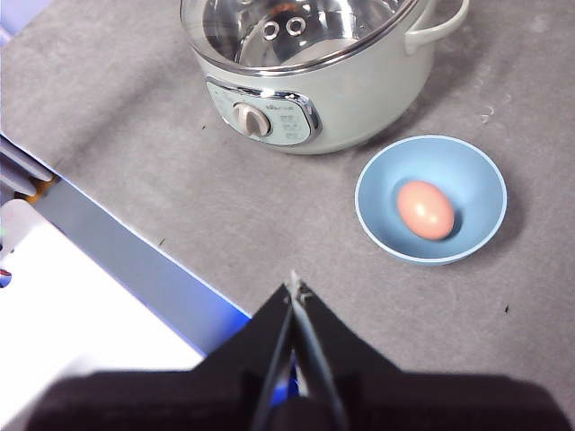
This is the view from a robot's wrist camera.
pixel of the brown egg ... (426,208)
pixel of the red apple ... Not in frame.
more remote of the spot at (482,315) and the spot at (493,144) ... The spot at (493,144).
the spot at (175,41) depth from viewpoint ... 60.4 centimetres.
